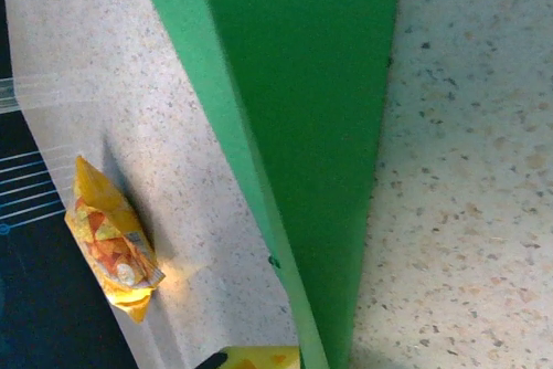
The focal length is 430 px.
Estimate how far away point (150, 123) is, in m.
0.300
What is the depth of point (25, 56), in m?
0.536
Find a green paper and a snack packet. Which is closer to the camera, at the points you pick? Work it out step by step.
Green paper: pixel (284, 45), depth ≈ 14.5 cm
Snack packet: pixel (103, 222), depth ≈ 35.5 cm
Compare the depths: 14.5 < 35.5
Answer: green paper
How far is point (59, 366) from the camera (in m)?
0.658
